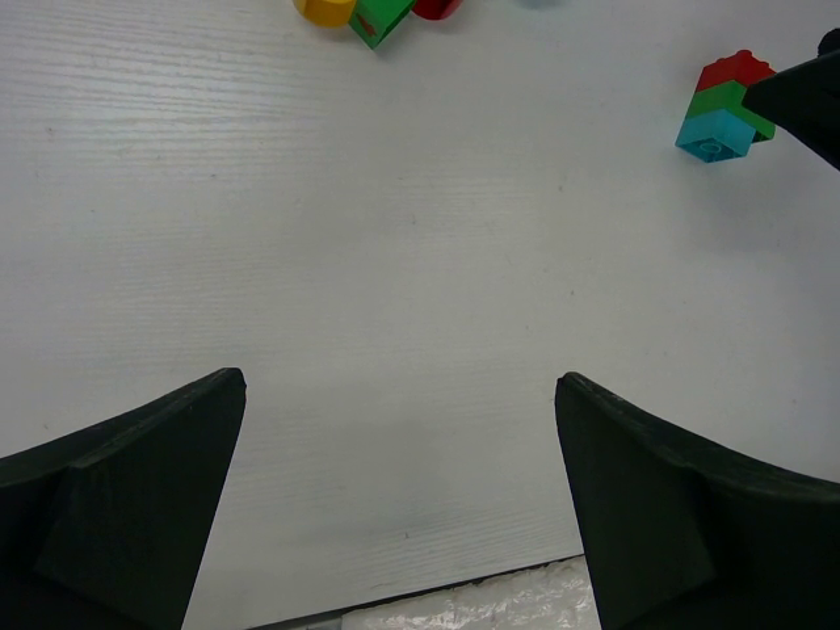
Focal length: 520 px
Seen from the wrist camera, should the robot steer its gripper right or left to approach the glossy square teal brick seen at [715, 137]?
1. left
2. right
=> 2
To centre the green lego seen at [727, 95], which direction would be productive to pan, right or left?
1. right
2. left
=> 1
